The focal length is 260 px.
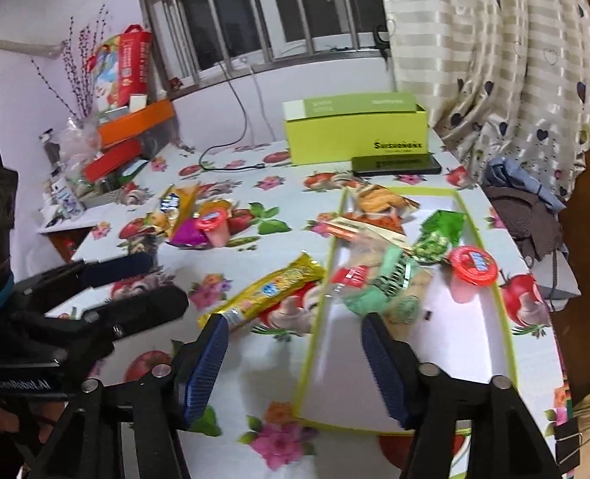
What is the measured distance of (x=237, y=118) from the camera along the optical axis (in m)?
0.835

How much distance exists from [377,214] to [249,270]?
0.508 ft

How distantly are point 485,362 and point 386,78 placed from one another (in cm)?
77.0

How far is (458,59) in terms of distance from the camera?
43.9cm

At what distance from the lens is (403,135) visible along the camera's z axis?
435 mm

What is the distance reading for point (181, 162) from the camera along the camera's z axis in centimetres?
68.5

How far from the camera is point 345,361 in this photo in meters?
0.192

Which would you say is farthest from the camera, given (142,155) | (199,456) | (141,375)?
(142,155)

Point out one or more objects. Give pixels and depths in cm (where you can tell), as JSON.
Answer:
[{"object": "green-edged tray", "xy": [502, 301]}, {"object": "green-and-clear packet", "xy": [383, 284]}, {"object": "red-lidded jelly cup", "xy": [470, 269], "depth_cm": 18.1}, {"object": "orange packet", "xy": [379, 207], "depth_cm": 24.6}]

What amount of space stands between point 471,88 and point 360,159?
412 millimetres

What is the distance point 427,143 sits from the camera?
437mm

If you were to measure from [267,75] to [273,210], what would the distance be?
589 mm

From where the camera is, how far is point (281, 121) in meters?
0.818

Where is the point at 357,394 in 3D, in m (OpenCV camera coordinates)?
(0.047, 0.115, 0.168)

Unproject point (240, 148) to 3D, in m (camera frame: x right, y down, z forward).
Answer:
(-0.151, -0.252, 0.686)

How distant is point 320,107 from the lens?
43.0 centimetres

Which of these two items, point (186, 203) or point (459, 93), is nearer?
point (186, 203)

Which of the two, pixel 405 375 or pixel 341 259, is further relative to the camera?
pixel 341 259
